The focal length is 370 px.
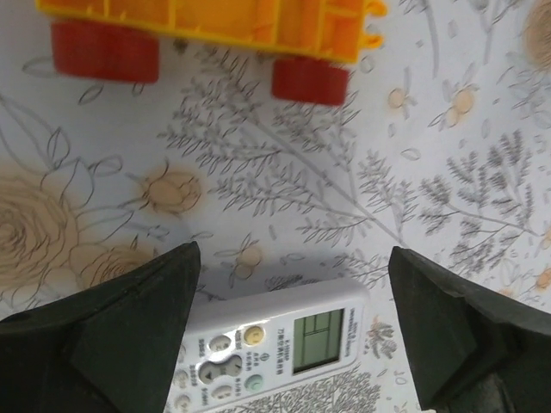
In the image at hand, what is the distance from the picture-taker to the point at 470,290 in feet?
0.319

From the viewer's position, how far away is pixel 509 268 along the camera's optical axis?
9.43 inches

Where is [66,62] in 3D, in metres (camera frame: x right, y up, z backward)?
(-0.055, 0.038, -0.101)

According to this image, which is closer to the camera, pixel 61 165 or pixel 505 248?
pixel 61 165

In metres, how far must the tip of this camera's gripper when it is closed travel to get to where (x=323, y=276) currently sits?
0.041

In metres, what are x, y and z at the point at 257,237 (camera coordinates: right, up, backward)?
(-0.007, -0.014, -0.164)

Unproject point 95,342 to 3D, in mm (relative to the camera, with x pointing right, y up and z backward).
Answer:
(-38, -29, -80)

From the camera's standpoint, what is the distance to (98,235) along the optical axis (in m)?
0.140

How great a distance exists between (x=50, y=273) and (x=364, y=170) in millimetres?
135

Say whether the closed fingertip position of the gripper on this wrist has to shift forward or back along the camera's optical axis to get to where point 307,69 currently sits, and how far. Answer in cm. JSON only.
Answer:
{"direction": "back", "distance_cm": 2.9}

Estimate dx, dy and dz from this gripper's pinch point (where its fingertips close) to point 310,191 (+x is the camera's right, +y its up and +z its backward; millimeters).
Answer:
(9, 27, -17)

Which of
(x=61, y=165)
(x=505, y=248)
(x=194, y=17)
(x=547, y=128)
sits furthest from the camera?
(x=505, y=248)

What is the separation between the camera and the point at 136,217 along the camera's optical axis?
0.469 feet

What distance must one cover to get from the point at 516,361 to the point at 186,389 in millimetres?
122

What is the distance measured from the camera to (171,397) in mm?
146

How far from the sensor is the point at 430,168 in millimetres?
187

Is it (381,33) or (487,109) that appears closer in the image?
(381,33)

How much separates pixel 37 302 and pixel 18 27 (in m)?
0.093

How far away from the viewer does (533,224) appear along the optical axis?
235mm

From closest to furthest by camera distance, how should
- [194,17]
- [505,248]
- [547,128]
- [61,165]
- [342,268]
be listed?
[194,17], [61,165], [342,268], [547,128], [505,248]

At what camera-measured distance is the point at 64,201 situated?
0.435 ft

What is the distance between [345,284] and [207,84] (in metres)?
0.104

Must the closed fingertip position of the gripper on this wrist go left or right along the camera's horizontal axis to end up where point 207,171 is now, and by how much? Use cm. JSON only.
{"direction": "left", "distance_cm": 3.4}

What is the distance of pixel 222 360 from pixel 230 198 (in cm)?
6.5

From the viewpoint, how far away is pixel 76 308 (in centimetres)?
8.7

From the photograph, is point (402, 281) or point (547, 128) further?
point (547, 128)

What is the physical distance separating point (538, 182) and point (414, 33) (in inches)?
5.40
